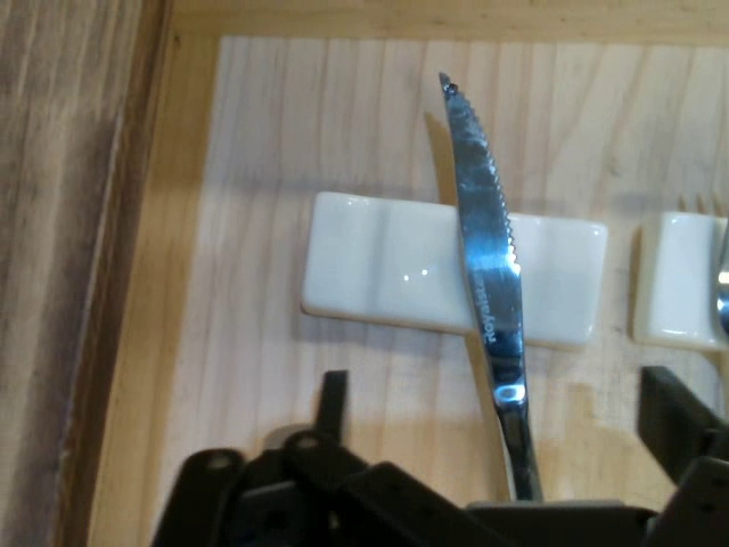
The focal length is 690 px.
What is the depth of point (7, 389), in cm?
16.0
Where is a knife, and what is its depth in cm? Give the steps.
Position in the image: (486, 250)
Endpoints: (469, 290), (520, 280)
Apparent size = √((520 − 469)² + (290 − 280)²) = 52 px
Physical size ≈ 1.8 cm
Depth = focal length × physical size / apparent size = 690 × 1.8 / 52 = 23.9 cm
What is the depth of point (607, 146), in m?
0.261
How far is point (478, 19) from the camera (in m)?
0.263
